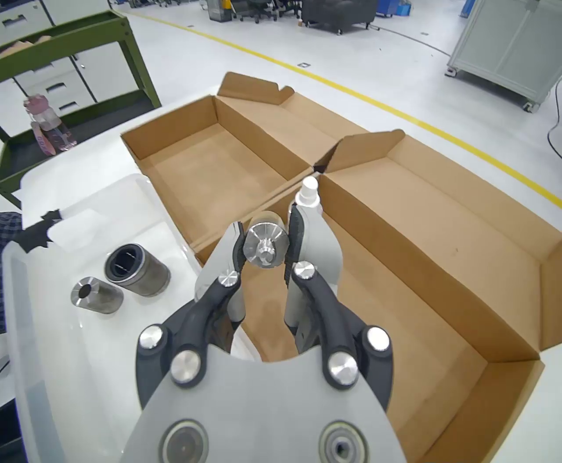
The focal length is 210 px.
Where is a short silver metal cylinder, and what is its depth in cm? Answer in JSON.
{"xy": [141, 270], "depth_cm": 24.8}
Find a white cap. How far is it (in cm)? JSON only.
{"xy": [309, 190], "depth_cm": 20.7}
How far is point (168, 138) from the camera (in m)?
0.46
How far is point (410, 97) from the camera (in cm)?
179.9
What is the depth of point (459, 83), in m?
2.01
